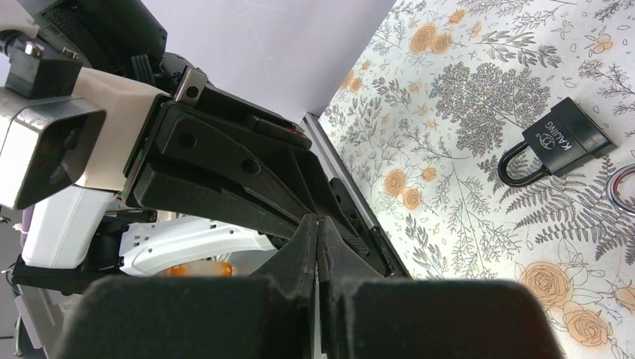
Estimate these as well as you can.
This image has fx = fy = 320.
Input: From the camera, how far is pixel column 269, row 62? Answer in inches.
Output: approx. 23.8 inches
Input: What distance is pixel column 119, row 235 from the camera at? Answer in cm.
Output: approx. 40.6 centimetres
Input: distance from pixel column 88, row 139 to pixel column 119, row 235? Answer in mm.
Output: approx. 319 millimetres
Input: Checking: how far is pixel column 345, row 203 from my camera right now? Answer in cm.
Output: approx. 51.3 centimetres
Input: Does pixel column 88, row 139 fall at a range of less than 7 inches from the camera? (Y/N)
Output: Y
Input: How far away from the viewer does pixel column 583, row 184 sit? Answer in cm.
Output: approx. 28.0 centimetres
